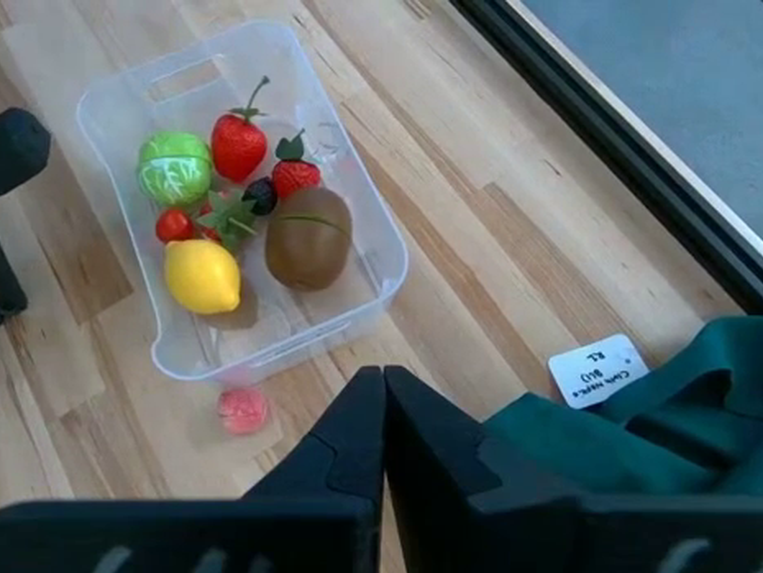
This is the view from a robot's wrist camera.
Q: After rotating the image 360 degrees, does the green ball at [174, 168] appear to the left of the kiwi at [306, 235]?
A: yes
B: no
A: A: yes
Q: With y pointing up, when moving the mouse from the green ball at [174, 168] to the lemon at [204, 275], is the vertical offset positive or negative?
A: negative
B: positive
A: A: negative
Q: To carry something from the kiwi at [306, 235] over to the green ball at [174, 168], which direction in the camera image does the arm travel, right or left?
A: left
B: right
A: A: left
Q: If the lemon at [204, 275] were shoved to the right across the picture, would it head toward the middle or the edge?
A: the edge
B: the middle
A: B: the middle
